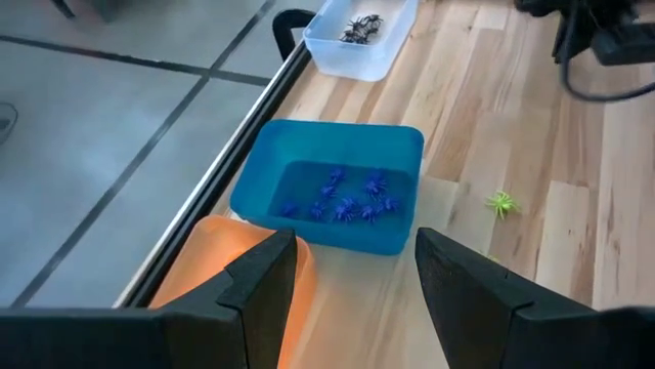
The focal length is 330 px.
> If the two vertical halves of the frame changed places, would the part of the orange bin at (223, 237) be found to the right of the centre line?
yes
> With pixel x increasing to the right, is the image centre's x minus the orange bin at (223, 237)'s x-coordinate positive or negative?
positive
